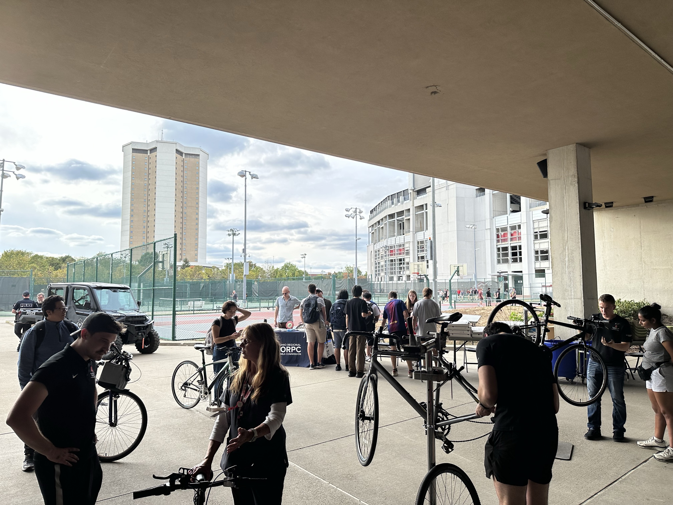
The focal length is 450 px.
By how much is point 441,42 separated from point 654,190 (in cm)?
1299

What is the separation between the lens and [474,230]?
77875 mm

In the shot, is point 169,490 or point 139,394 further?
point 139,394

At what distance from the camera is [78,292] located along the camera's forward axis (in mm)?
14469

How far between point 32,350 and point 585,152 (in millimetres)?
11009

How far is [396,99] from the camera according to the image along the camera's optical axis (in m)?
7.74

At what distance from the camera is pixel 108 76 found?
665 cm

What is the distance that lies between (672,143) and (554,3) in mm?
7315

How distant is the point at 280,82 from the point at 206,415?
17.7 ft

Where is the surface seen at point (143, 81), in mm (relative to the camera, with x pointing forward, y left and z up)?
(6848, 2934, 2602)

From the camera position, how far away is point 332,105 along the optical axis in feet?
26.2

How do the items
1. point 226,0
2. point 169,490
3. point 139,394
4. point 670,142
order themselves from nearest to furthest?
point 169,490 < point 226,0 < point 139,394 < point 670,142

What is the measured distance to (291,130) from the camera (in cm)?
913

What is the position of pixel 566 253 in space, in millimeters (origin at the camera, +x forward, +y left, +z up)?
(10141, -5191, -30)

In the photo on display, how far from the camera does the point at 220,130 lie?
9.11 m

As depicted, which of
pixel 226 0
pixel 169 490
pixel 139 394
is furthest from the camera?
pixel 139 394

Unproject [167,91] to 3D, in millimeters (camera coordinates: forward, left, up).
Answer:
(7191, 2705, 2578)

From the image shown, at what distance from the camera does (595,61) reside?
648cm

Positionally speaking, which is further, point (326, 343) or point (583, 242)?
point (326, 343)

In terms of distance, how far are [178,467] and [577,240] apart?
9.03 metres

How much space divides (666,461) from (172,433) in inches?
244

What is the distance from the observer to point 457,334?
9641 mm

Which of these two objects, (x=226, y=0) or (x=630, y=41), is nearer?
(x=226, y=0)
